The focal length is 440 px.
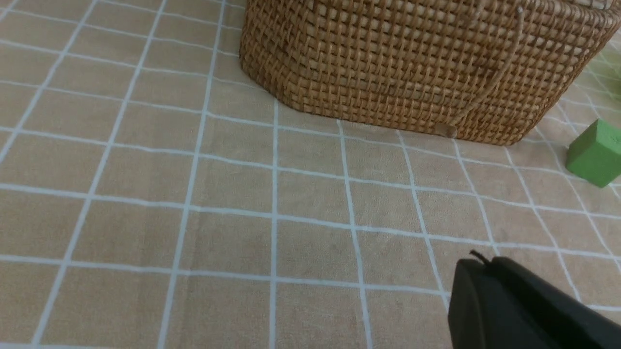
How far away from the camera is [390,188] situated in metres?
0.284

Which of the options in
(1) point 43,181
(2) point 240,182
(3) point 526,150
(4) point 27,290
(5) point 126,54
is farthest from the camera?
(3) point 526,150

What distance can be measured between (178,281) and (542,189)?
0.272 m

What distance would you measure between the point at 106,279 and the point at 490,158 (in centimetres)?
27.8

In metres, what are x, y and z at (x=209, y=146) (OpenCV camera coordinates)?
(-0.062, -0.020, 0.262)

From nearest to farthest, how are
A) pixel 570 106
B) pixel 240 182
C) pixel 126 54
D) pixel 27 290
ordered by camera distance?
pixel 27 290 → pixel 240 182 → pixel 126 54 → pixel 570 106

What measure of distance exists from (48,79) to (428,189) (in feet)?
0.808

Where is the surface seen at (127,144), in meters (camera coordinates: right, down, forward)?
(-0.104, -0.020, 0.246)

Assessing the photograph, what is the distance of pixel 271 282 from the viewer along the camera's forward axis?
0.214m

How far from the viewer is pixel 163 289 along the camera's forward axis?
0.196 m

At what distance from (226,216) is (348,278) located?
7.2 centimetres

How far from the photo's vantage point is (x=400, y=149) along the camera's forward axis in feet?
1.033

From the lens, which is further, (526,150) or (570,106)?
(570,106)

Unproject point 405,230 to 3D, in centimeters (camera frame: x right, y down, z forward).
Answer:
(5.5, 3.0, 26.3)

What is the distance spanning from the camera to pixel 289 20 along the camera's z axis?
0.901 feet

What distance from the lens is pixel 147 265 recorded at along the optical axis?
0.202 m

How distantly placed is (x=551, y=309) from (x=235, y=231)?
0.163 metres

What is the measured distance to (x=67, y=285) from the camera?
186 mm

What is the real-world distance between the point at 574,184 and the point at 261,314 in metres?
0.280

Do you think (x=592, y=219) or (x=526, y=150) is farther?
(x=526, y=150)

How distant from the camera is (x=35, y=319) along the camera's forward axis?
0.174 meters

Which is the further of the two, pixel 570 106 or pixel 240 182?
pixel 570 106

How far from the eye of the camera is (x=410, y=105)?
0.315 metres
